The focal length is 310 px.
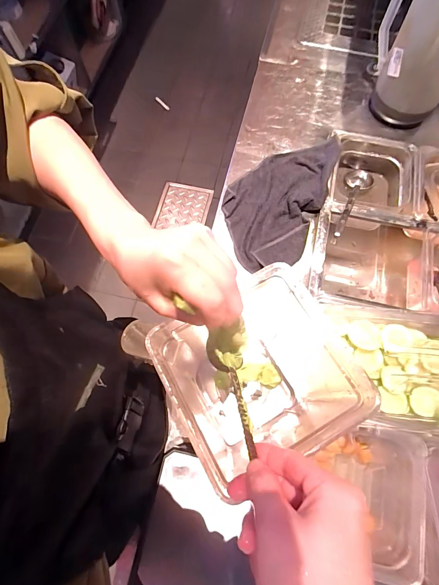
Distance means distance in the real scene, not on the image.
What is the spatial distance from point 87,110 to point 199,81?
1.737 metres

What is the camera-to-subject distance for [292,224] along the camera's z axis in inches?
20.92

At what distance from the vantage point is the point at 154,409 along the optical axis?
1.284 feet

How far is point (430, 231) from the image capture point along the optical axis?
527 millimetres

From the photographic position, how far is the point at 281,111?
63.6 cm

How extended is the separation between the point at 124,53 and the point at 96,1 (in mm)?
357

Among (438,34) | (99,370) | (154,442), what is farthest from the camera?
(438,34)

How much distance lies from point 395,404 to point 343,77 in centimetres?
66.0

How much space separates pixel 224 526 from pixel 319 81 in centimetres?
81.7

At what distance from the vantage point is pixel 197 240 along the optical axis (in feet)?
0.672

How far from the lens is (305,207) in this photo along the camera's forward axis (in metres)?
0.544

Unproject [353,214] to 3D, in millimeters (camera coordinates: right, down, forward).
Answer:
(238, -138, 548)

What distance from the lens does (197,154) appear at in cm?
171.6

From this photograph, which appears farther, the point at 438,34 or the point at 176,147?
the point at 176,147

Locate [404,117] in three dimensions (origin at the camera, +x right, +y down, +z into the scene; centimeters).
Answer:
(35.7, -33.7, 59.4)

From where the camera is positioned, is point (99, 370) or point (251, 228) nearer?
point (99, 370)

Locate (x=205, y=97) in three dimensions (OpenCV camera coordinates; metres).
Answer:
(-0.079, -1.092, 1.720)

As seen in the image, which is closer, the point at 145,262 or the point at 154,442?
the point at 145,262

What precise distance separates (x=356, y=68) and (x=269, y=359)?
0.683m

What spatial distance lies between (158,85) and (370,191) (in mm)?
1586

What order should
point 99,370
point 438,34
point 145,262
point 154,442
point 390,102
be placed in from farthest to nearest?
1. point 390,102
2. point 438,34
3. point 154,442
4. point 99,370
5. point 145,262

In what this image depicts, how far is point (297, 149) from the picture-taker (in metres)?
0.598

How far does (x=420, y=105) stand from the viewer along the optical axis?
0.564 m
